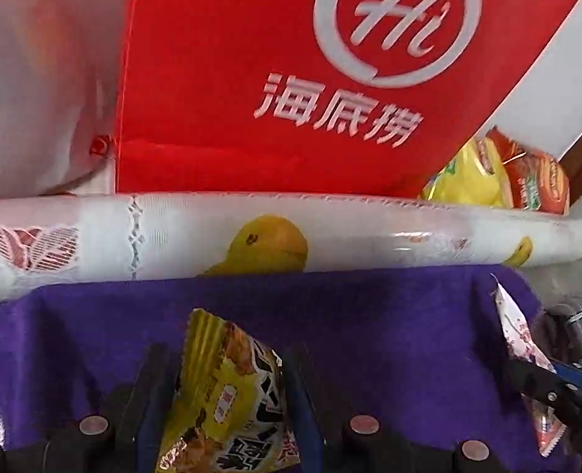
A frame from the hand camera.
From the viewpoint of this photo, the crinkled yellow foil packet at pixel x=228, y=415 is 3.7 inches away.
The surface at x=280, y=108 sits 7.2 inches from the camera.
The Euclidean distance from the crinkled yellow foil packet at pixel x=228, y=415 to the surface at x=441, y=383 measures 7.4 inches.
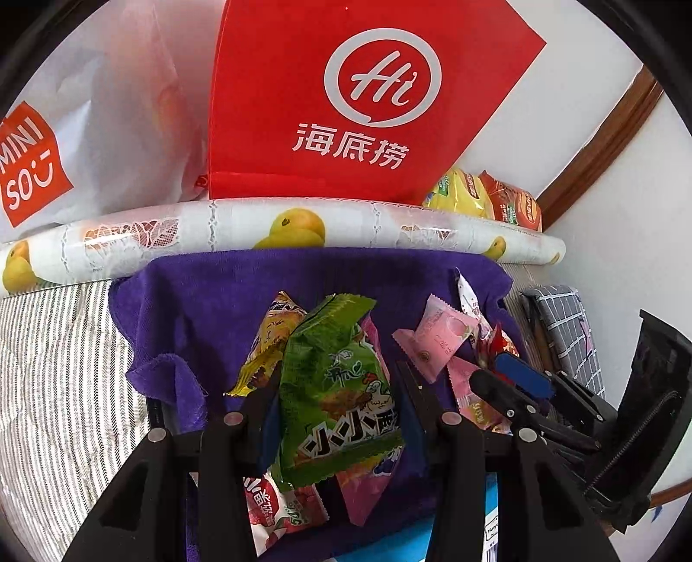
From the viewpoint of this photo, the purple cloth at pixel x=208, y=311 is 6.8 inches away.
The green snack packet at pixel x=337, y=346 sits 3.9 inches from the camera.
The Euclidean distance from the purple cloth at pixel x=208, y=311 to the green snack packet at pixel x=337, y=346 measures 4.7 inches.
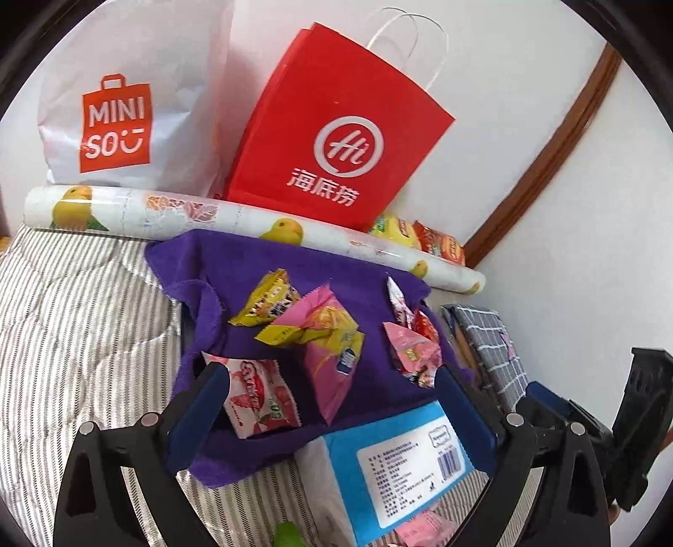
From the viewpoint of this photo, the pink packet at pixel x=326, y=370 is 7.6 inches away.
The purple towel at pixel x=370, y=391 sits 10.2 inches from the camera.
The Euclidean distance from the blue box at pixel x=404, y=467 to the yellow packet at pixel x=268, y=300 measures 7.0 inches.
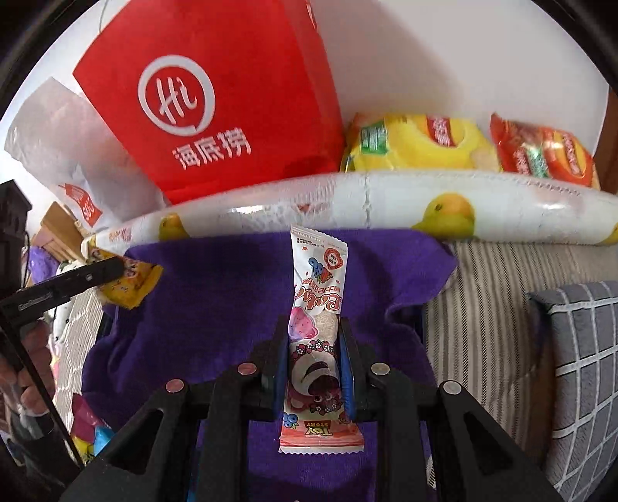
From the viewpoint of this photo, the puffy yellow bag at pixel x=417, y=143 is 7.4 inches away.
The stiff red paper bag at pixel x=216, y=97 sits 5.6 inches from the camera.
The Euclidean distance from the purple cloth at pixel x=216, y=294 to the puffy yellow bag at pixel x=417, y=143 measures 9.3 inches.
